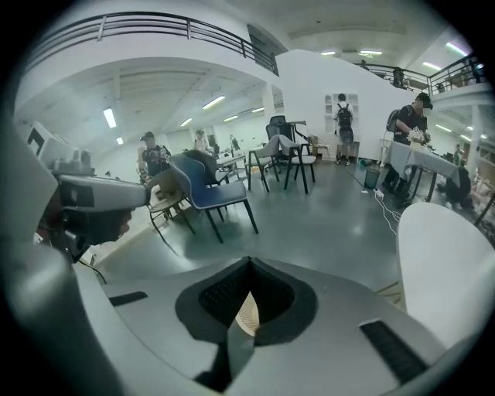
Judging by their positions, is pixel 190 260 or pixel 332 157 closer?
pixel 190 260

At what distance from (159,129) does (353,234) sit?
7096 millimetres

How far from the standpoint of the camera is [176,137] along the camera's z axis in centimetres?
456.6

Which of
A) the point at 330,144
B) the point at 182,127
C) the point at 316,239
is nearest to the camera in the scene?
the point at 316,239

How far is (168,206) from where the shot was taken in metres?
1.007

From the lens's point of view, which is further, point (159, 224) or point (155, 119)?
point (155, 119)

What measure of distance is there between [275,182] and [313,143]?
1.741 m

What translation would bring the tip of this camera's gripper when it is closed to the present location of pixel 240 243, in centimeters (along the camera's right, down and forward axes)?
(-8.0, 35.5, 94.0)

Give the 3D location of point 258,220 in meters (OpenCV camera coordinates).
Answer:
(0.085, 0.239, 1.282)

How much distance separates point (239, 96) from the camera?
357.5 centimetres

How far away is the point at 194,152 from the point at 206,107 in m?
4.075

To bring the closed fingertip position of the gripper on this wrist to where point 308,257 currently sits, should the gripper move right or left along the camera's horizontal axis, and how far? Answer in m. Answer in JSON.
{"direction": "right", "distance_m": 0.457}

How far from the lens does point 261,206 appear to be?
152.4 cm

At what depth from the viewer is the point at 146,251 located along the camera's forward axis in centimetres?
106.6

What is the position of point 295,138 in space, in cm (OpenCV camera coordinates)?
(114.3, -151.9, 264.0)

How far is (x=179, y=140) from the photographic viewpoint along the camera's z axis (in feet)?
15.333

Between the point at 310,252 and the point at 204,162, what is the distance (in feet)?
4.162

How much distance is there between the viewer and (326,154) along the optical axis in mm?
2949

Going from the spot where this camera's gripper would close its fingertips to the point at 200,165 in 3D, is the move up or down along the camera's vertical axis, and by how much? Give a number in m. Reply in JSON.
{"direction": "up", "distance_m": 0.384}

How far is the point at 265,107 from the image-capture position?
3.007m

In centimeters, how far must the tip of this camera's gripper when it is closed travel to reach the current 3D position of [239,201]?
75.7

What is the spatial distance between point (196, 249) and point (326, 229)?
4.214 feet

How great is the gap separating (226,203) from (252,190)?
3.773ft

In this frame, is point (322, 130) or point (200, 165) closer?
point (200, 165)

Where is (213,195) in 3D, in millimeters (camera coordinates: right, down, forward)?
(-309, -27, 967)

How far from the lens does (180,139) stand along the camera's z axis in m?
4.681

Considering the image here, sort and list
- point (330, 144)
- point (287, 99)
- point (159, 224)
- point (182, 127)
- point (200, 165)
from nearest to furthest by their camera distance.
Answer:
point (200, 165) < point (159, 224) < point (330, 144) < point (287, 99) < point (182, 127)
